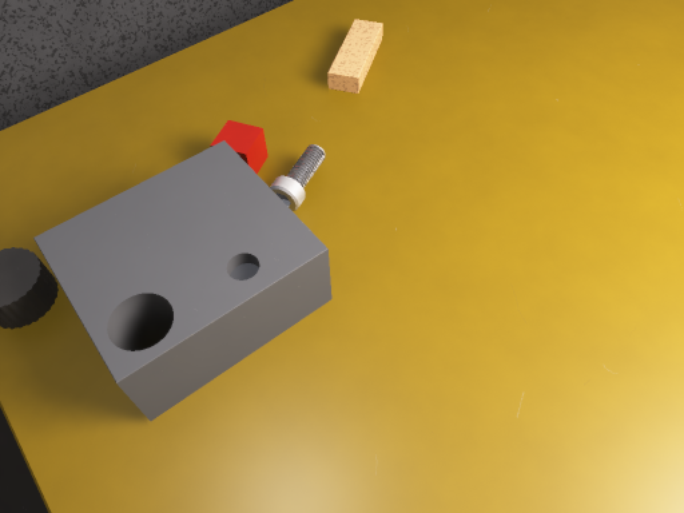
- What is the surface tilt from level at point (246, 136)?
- 1 degree
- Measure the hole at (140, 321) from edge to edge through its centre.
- 4.3 centimeters
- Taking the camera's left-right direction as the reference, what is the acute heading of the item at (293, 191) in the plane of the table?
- 64 degrees
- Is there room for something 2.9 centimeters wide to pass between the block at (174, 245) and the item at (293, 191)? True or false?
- False
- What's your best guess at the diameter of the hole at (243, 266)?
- 2.3 centimeters
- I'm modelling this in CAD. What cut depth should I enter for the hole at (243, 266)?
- 1.3 centimeters
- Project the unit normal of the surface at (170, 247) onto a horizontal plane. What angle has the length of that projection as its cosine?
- 90 degrees
